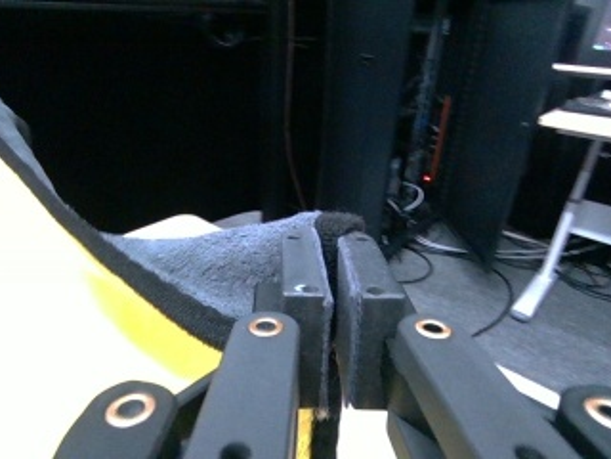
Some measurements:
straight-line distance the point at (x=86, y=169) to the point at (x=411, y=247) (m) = 1.6
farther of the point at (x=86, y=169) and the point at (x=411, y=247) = point at (x=411, y=247)
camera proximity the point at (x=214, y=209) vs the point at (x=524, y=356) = point at (x=524, y=356)
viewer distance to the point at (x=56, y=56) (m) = 1.2
